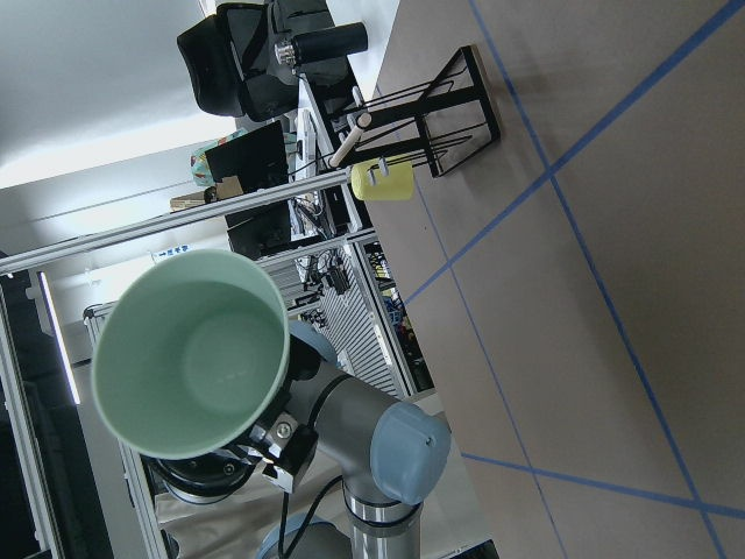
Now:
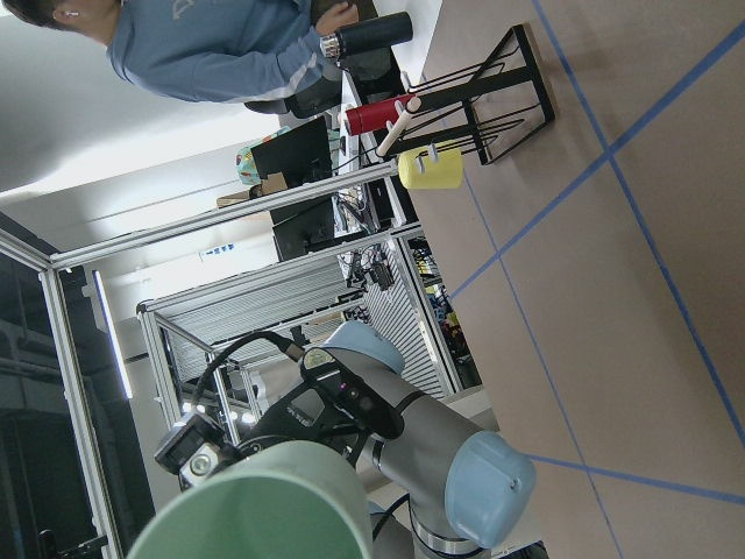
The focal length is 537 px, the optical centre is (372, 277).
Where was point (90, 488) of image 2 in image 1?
[32, 500]
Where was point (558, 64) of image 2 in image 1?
[503, 85]
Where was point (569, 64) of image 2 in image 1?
[514, 86]
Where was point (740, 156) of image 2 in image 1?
[665, 181]
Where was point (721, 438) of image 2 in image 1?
[651, 442]
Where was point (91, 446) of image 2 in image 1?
[33, 456]
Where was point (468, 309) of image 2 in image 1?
[421, 314]
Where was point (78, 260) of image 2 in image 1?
[21, 265]
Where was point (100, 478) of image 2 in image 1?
[43, 488]
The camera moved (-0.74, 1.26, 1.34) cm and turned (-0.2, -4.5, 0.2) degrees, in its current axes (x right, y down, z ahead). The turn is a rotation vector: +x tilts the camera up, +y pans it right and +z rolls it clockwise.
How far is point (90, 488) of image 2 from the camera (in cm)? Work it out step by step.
Same point in image 1: (32, 500)
Lens distortion: small
With the camera's turn undone = (32, 500) rotated by (0.2, 4.5, -0.2) degrees = (90, 489)
Shift in y = 489 − 488 = 1 px, too small to triangulate
Depth ≈ 117.6 cm
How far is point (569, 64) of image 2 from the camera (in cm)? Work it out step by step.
Same point in image 1: (514, 86)
Lens distortion: small
With the camera's turn undone = (514, 86) rotated by (0.2, 4.5, -0.2) degrees = (560, 79)
Shift in y = 79 − 64 = 15 px
Pixels from centre = 79 − 277 = -198 px
Depth = (focal length × move down − pixels from centre × move ahead) / shift = (537 × 1.26 − (-198) × 1.34) / 15 = (676.62 − (-265.32)) / 15 = 941.94 / 15 = 62.8 cm
